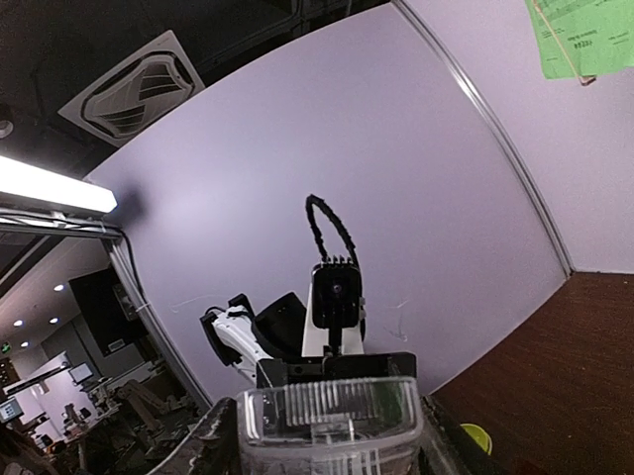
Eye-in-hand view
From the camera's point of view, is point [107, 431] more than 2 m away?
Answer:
Yes.
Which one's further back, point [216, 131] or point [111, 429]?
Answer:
Point [111, 429].
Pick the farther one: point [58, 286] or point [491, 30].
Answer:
Point [58, 286].
